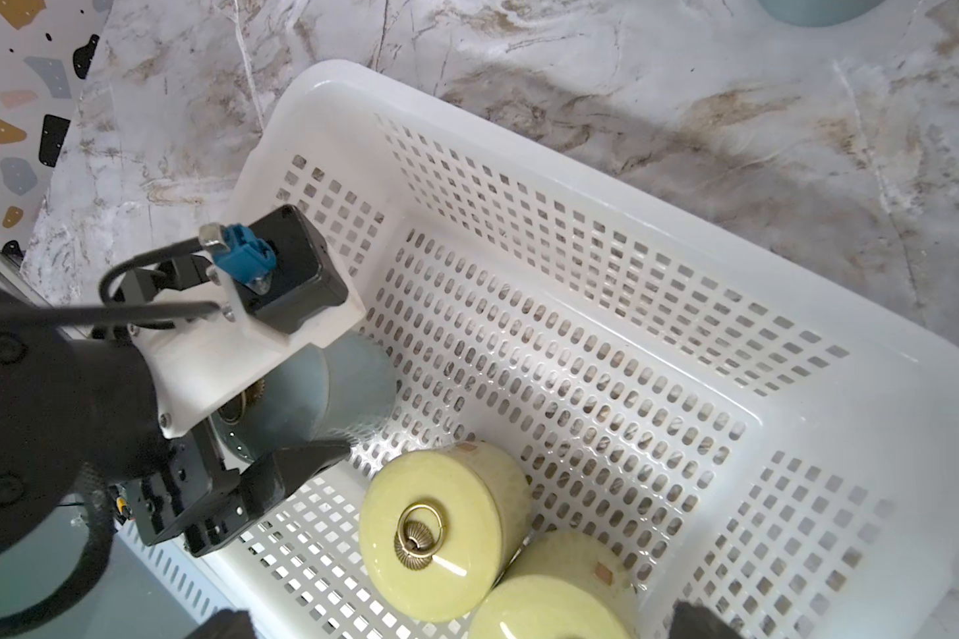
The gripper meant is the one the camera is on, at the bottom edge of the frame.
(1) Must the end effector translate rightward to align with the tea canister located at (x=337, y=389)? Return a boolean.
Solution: False
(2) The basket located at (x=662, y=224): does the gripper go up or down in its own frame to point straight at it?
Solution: up
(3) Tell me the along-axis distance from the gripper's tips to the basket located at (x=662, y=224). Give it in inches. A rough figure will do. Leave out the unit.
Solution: 5
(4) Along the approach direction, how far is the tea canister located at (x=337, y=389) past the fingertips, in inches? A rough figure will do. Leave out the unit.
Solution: 6
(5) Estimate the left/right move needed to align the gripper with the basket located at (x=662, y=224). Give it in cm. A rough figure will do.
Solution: 8 to the right
